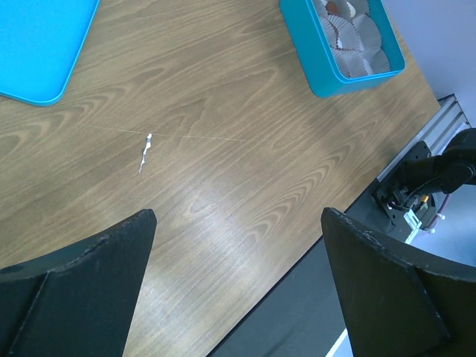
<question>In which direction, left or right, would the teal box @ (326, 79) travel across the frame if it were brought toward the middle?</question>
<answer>left</answer>
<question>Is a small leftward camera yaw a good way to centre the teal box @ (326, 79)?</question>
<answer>no</answer>
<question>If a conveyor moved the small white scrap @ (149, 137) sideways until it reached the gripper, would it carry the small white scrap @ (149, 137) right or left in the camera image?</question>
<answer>right</answer>
